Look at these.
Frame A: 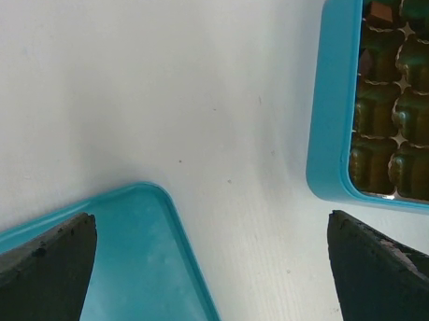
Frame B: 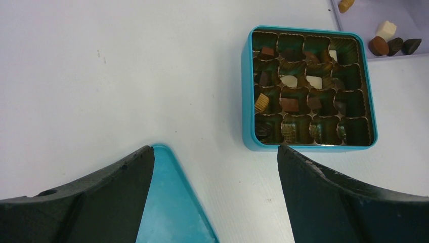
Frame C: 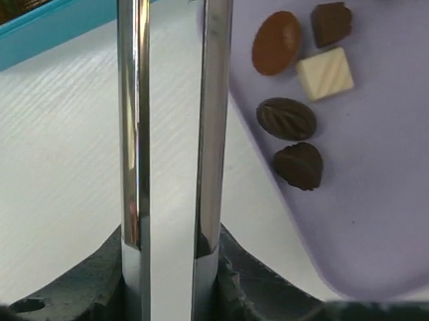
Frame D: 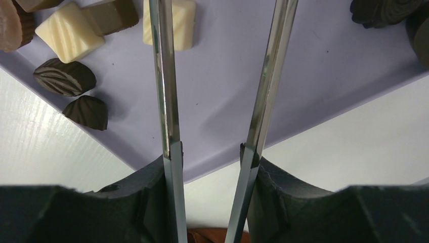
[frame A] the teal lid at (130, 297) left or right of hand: left
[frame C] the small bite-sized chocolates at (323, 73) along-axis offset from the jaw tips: 4.4 in
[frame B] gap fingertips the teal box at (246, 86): 7.9 in
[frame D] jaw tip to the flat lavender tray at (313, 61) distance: 3.3 in
